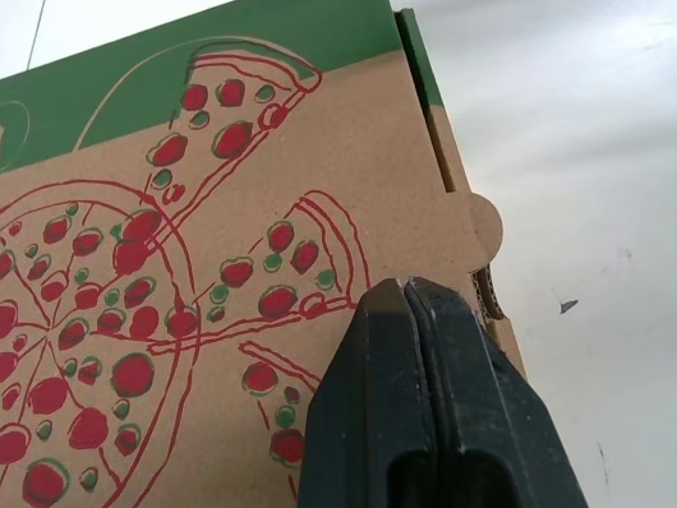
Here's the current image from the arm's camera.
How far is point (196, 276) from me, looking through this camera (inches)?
Around 4.8 in
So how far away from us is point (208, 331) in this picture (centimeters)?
Around 11.6 cm
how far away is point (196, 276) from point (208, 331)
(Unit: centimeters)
Around 1.5 cm
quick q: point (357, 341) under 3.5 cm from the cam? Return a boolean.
False
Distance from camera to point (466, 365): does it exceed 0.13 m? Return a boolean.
False
